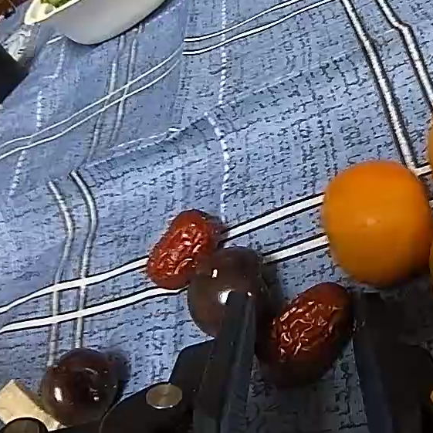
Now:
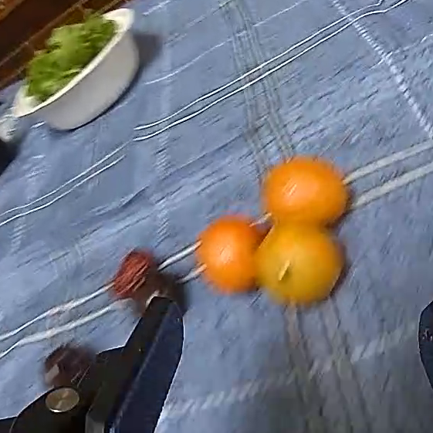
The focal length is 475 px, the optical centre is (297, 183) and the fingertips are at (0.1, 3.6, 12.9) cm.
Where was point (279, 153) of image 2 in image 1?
[416, 81]
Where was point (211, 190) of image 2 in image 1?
[304, 127]
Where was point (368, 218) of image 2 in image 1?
out of view
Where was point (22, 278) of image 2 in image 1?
[17, 234]
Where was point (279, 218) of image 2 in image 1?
out of view
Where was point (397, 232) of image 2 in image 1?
out of view
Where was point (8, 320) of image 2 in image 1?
out of view
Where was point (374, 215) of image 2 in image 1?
out of view
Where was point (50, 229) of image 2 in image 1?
[59, 170]
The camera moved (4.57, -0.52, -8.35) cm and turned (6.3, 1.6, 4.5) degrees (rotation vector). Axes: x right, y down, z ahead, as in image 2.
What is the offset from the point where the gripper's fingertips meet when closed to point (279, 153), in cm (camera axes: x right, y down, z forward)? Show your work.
Match in image 1: (416, 81)
Lens distortion: small
Corrected for the turn = (416, 81) rotated by (-6.3, -1.6, -4.5) degrees = (394, 127)
Shift in x = 394 - 279 = 115 px
Pixels from centre = 394 - 297 = 97 px
Depth = (focal length * move right - pixels from centre * move ahead) / shift = (475 * 4.57 - 97 * (-8.35)) / 115 = (2170.75 - (-809.95)) / 115 = 2980.7 / 115 = 25.9 cm
Right of the camera = (x - centre x) * depth / focal length = (279 - 297) * 25.9 / 475 = -1.0 cm
Down from the camera = (y - centre y) * depth / focal length = (153 - 183) * 25.9 / 475 = -1.6 cm
Offset = (right, down, depth) - fingertips = (-1.0, -1.6, 25.9) - (0.1, 3.6, 12.9) = (-1.1, -5.2, 13.0) cm
If I closed now, would that point be between the fingertips? no
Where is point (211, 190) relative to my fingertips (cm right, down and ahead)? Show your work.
Match in image 1: (304, 127)
Lens distortion: small
Corrected for the turn = (304, 127) rotated by (-6.3, -1.6, -4.5) degrees = (288, 180)
Shift in x = 288 - 211 = 77 px
Pixels from centre = 288 - 297 = -9 px
Depth = (focal length * move right - pixels from centre * move ahead) / shift = (475 * 4.57 - (-9) * (-8.35)) / 77 = (2170.75 - 75.15) / 77 = 2095.6 / 77 = 27.2 cm
Right of the camera = (x - centre x) * depth / focal length = (211 - 297) * 27.2 / 475 = -4.9 cm
Down from the camera = (y - centre y) * depth / focal length = (190 - 183) * 27.2 / 475 = 0.4 cm
Offset = (right, down, depth) - fingertips = (-4.9, 0.4, 27.2) - (0.1, 3.6, 12.9) = (-5.0, -3.2, 14.3) cm
If I closed now, would that point be between the fingertips? no
